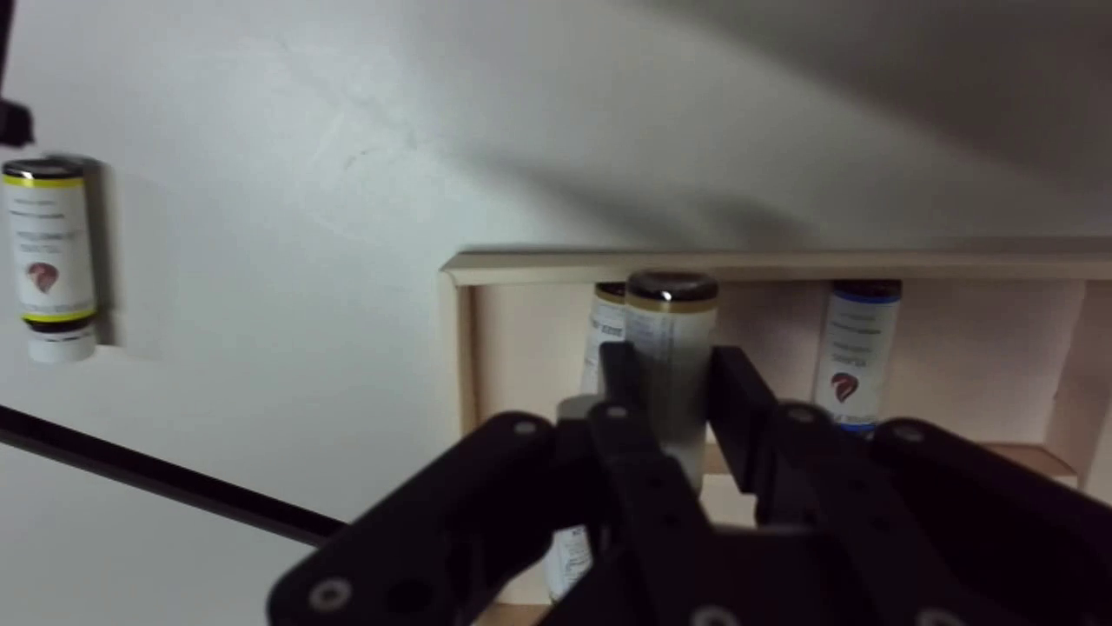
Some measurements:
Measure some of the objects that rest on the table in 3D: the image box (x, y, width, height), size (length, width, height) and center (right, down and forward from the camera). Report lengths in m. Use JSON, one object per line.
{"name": "white bottle with yellow stripes", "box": [3, 158, 93, 205], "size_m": [0.079, 0.023, 0.021], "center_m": [-0.196, -0.021, 0.255]}

